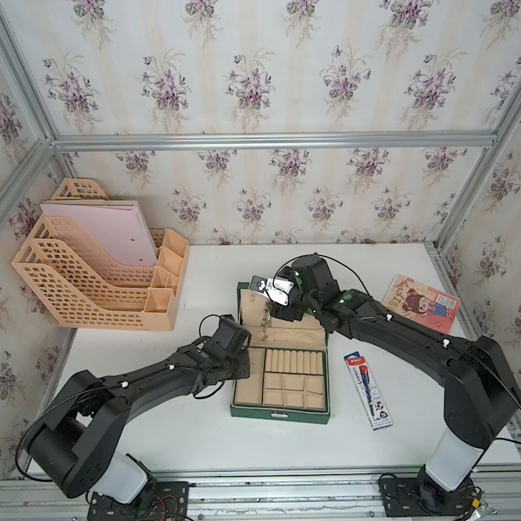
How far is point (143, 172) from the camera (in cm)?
106.9
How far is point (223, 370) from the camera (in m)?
0.659
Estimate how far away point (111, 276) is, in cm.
108.4
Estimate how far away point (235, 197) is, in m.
1.146
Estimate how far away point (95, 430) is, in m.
0.434
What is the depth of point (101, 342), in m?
0.995
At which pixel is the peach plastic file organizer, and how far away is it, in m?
(64, 268), 0.959 m
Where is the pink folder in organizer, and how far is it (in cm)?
(124, 238), 97.0 cm
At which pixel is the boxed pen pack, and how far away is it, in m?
(378, 417), 0.848 m
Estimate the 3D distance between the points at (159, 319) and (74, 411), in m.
0.488
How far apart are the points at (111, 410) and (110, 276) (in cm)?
71.6
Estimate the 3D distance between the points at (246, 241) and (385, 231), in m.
0.486
